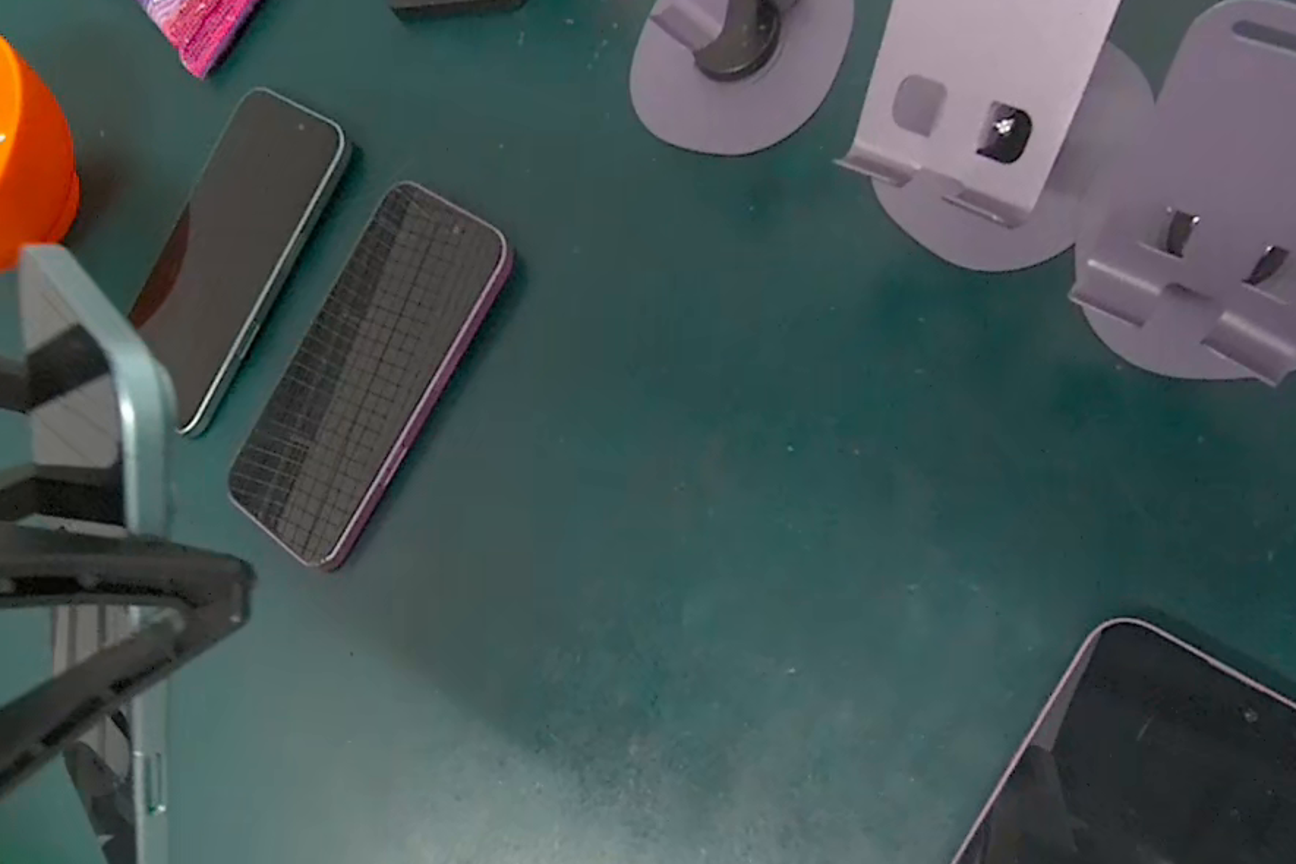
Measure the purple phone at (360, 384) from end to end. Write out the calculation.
Physical size ≈ 14.9 cm
Endpoints: (273, 538), (461, 208)
Size in pixels = √((461 − 273)² + (538 − 208)²) = 380 px
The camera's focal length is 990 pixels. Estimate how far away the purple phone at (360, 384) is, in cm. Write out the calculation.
Depth = focal length × physical size / size in pixels = 990 × 14.9 / 380 = 38.8 cm
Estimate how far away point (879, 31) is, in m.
0.358
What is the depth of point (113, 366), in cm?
18.3
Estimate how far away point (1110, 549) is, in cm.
29.7
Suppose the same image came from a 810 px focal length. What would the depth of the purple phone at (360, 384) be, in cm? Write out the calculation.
Depth = focal length × physical size / size in pixels = 810 × 14.9 / 380 = 31.8 cm
